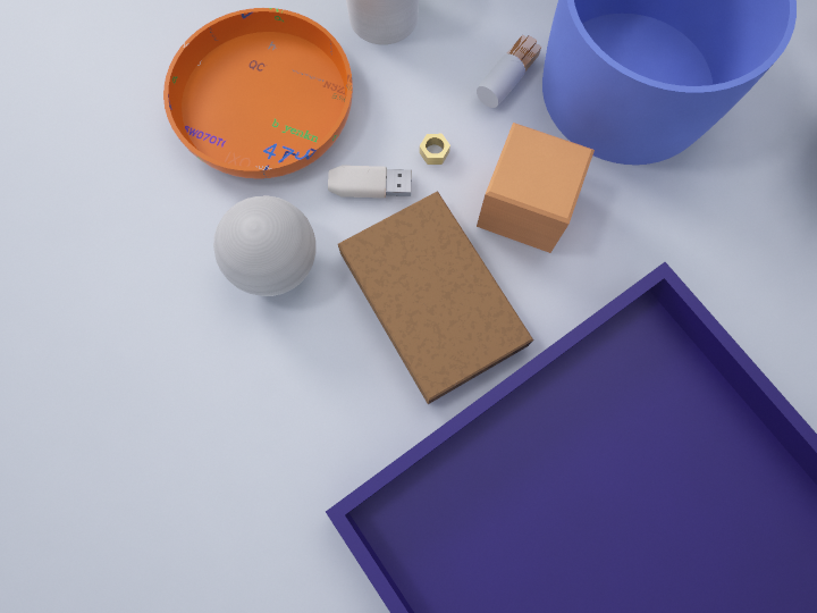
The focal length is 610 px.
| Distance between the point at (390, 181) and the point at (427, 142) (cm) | 2.7 |
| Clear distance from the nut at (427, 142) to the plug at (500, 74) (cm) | 2.9 |
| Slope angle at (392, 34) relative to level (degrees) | 88 |
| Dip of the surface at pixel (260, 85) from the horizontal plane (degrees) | 0 |
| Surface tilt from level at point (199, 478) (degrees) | 0 |
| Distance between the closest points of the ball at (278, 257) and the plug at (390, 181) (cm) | 2.4 |
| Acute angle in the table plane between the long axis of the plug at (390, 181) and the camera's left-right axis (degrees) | 2 |
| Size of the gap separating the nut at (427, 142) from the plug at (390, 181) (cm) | 1.0 |
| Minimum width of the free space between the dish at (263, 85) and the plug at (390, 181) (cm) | 0.8 |
